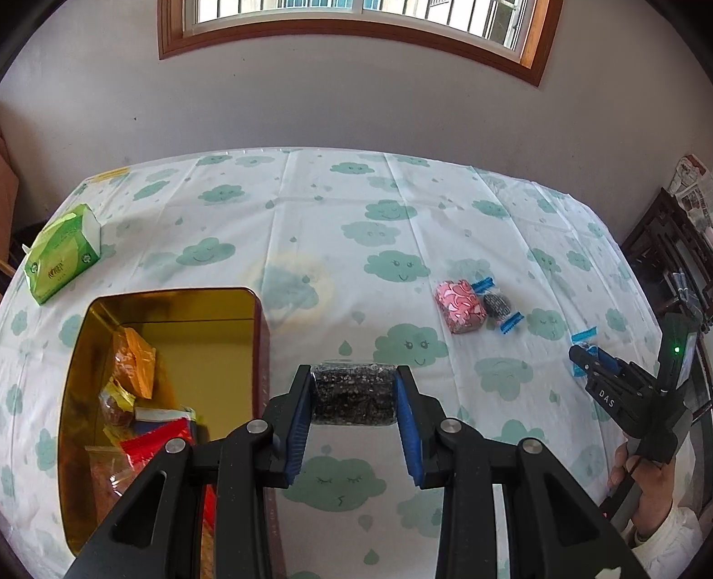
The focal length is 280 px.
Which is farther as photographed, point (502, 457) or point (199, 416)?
point (199, 416)

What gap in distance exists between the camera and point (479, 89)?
0.834m

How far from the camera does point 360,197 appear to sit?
0.367 m

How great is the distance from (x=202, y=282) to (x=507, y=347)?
318mm

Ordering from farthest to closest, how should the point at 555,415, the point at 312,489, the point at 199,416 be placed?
1. the point at 555,415
2. the point at 199,416
3. the point at 312,489

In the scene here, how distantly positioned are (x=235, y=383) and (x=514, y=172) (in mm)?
1430

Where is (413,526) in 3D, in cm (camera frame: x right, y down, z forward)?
(4.3, 17.1, 14.6)

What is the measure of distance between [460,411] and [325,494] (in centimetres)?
12.7

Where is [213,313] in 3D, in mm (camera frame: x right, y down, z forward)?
(-123, 19, 219)

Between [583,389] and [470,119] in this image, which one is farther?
[470,119]

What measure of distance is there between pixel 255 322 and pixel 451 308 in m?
0.170

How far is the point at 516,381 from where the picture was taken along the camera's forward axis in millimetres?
226

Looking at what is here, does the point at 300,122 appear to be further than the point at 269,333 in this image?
Yes

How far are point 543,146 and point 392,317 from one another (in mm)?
1359

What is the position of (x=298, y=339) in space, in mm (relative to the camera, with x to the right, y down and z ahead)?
(-50, 43, 232)

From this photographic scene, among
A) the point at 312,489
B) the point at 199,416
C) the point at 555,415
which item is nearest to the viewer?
the point at 312,489

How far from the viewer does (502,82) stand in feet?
2.612

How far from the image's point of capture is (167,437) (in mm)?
140

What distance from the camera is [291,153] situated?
17.11 inches

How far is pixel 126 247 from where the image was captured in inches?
10.77

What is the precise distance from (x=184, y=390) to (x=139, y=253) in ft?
0.652

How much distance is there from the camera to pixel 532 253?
0.348 metres

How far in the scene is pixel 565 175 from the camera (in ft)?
3.627
